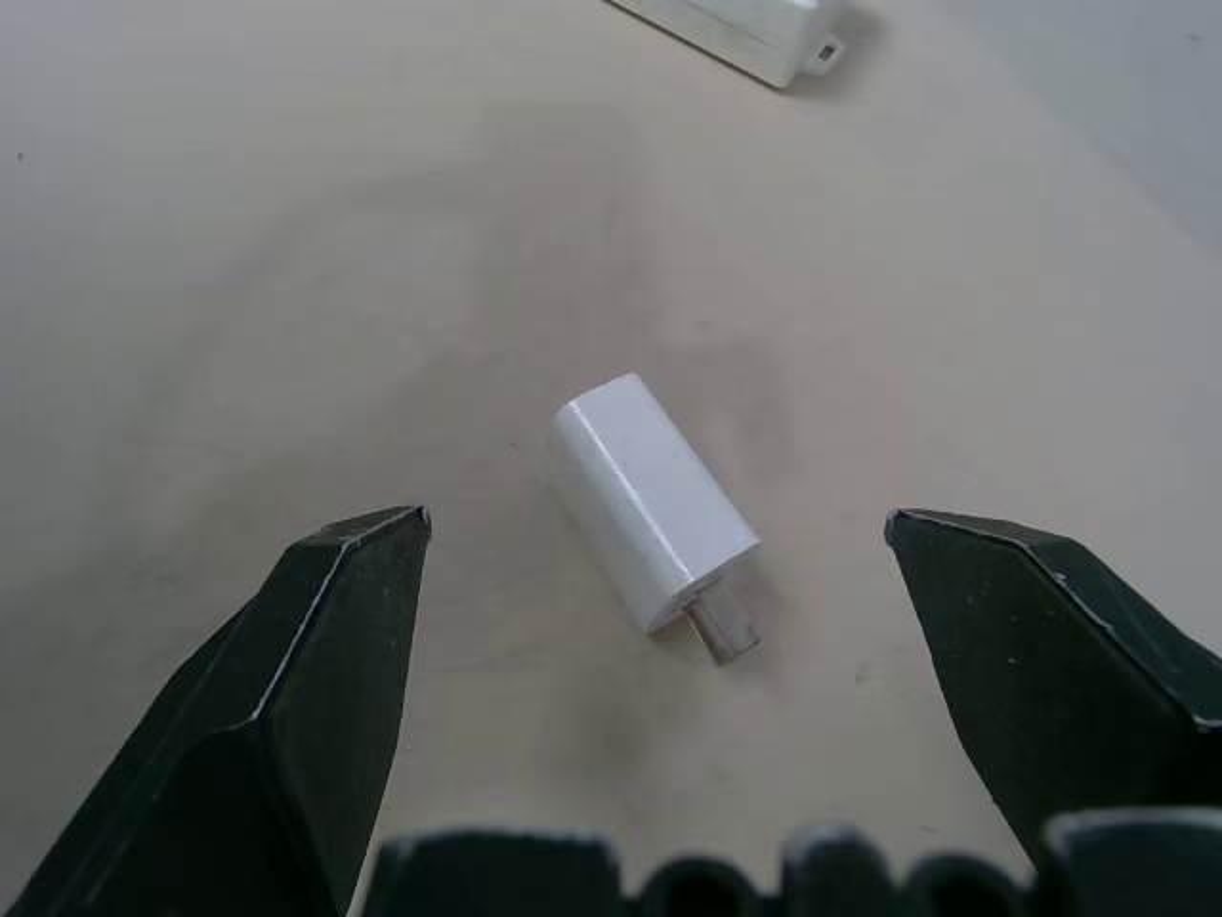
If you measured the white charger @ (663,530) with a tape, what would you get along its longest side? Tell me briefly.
Maybe 67 mm.
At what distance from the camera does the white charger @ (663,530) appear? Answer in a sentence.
It's about 154 mm away.
